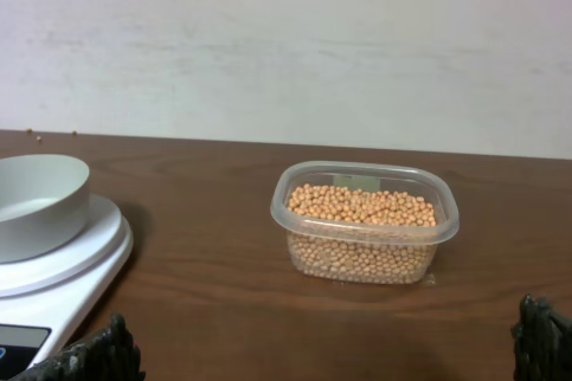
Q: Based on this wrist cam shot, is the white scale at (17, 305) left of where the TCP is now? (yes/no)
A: yes
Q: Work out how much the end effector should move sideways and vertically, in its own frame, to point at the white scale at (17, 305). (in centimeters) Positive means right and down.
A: -22.2, 11.0
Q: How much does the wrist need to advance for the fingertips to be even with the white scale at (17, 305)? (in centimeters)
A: 15.5
